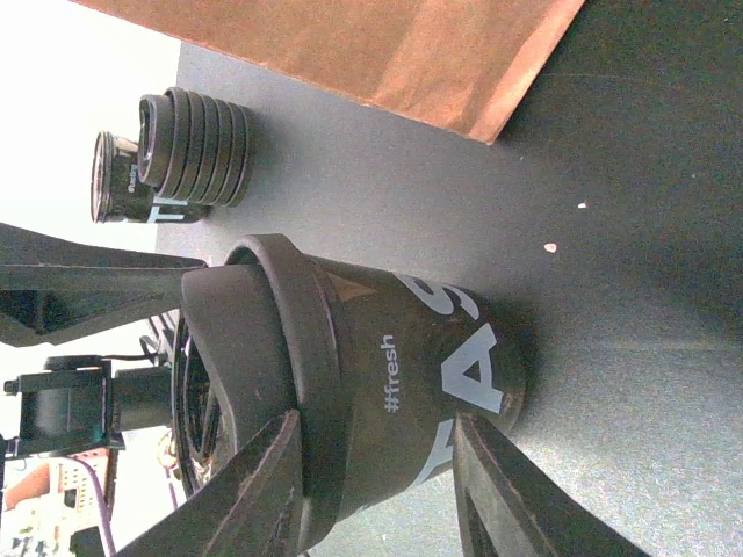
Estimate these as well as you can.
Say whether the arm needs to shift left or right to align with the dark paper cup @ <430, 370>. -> I'm going with right.
